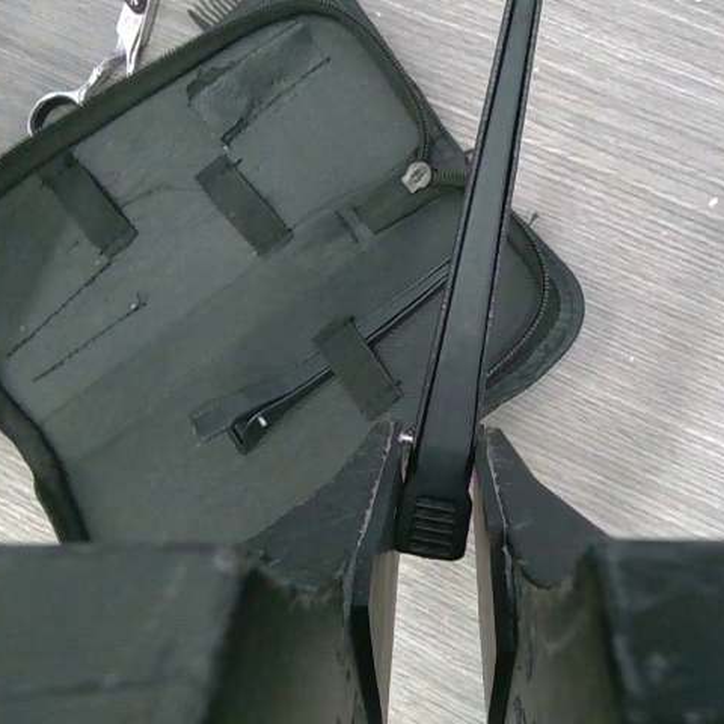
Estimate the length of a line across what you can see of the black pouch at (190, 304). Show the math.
Actual size ≈ 21.5 cm
Endpoints: (0, 428), (448, 138)
Size in the image = sqrt((448 - 0)^2 + (428 - 138)^2) = 534 px
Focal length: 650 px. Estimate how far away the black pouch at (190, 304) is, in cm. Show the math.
Distance from the camera = focal length * actual size / size in the image = 650 * 21.5 / 534 = 26.2 cm
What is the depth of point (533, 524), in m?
0.087
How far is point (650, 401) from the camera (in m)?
0.256
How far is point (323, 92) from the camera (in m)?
0.274
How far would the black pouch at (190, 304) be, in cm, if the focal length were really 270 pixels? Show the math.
Distance from the camera = focal length * actual size / size in the image = 270 * 21.5 / 534 = 10.9 cm
